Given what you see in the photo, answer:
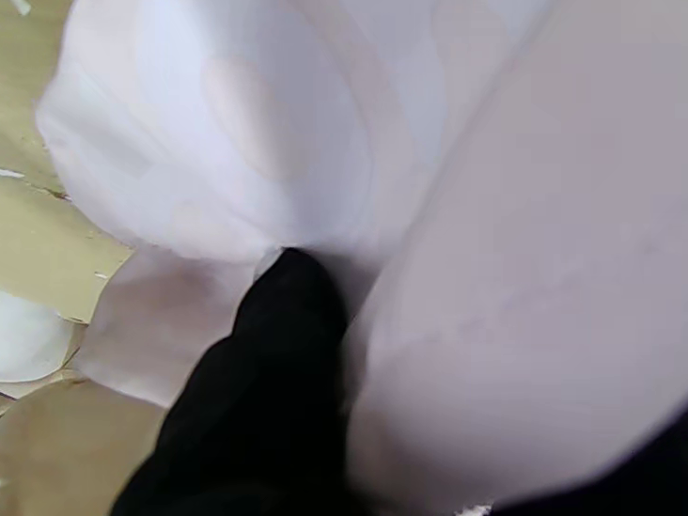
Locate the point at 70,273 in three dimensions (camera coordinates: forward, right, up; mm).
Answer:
(543, -273, -16)

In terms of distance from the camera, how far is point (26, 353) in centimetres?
88.5

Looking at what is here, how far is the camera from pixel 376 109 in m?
0.109

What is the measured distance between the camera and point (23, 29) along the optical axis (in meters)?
0.198

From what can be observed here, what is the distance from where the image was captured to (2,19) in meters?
0.197

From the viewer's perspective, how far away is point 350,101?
11.0 cm

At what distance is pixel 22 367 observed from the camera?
874 millimetres

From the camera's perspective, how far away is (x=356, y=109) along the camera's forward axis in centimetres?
11.0

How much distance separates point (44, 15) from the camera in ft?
0.609

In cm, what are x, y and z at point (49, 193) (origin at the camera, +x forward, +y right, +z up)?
(35.1, -18.9, 4.1)

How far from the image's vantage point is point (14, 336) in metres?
0.914
